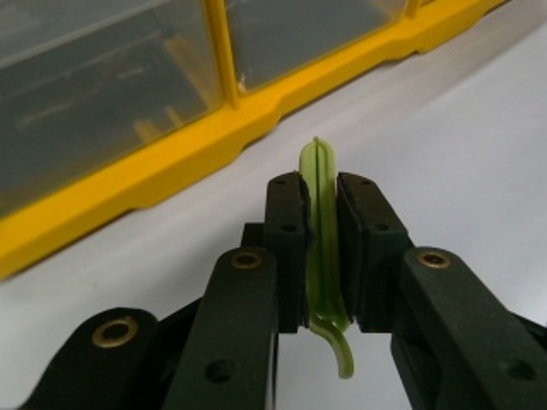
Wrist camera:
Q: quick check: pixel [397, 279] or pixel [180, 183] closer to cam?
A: Pixel [397, 279].
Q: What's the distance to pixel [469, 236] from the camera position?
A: 17.0 centimetres.
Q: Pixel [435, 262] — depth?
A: 7.4 centimetres.
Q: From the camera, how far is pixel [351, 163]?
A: 19.2 centimetres.
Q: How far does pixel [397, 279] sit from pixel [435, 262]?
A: 0.8 centimetres.
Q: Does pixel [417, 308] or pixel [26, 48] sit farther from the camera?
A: Pixel [26, 48].
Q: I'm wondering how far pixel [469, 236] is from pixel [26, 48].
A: 18.1 centimetres.
